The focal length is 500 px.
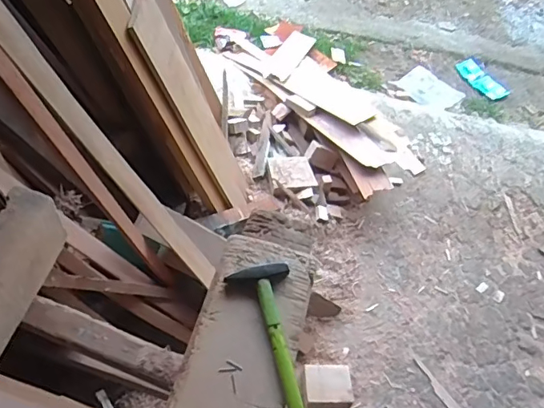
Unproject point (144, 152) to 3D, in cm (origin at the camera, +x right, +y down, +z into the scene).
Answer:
(-34.3, -13.8, 132.1)

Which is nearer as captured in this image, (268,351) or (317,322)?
(268,351)

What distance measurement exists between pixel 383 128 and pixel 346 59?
24.45 inches

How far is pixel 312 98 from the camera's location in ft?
5.668

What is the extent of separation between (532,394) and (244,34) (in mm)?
1627

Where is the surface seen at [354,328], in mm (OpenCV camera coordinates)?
(227, 343, 1401)

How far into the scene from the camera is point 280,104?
1749 millimetres

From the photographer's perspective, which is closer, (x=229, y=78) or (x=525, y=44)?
(x=229, y=78)

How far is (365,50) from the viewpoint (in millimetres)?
2172

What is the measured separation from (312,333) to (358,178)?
0.472 metres

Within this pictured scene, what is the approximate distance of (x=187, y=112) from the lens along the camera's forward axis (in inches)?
46.77

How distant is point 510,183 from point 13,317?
158.9 centimetres

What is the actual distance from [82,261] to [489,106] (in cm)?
171.4

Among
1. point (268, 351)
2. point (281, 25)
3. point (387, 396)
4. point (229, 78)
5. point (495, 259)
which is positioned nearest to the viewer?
point (268, 351)

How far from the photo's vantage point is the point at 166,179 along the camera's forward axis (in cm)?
139.8

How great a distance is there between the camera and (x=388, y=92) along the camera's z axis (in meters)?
2.028

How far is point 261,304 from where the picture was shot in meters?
0.674

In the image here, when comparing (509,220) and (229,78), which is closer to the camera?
(509,220)

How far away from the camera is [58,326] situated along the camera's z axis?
2.435ft

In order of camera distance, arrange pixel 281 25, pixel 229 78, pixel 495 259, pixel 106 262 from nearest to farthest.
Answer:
1. pixel 106 262
2. pixel 495 259
3. pixel 229 78
4. pixel 281 25

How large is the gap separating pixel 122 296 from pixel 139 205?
24.9 cm

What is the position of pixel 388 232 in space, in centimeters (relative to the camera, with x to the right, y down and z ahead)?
(36.3, 9.0, 158.1)

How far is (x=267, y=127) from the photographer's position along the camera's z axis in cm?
170.8
